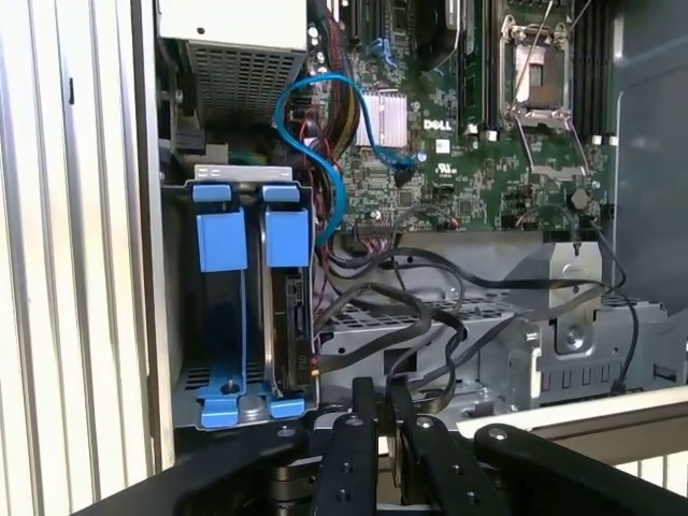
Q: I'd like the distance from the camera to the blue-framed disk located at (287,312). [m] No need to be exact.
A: That's 0.21 metres.
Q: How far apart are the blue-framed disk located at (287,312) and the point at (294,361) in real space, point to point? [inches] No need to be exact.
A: Around 1 inch, point to point.
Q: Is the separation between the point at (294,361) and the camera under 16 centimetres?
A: no
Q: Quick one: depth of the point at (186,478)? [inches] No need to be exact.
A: Close to 4 inches.
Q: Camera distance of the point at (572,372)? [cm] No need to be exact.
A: 32 centimetres, roughly.
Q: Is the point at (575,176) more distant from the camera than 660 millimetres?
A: no
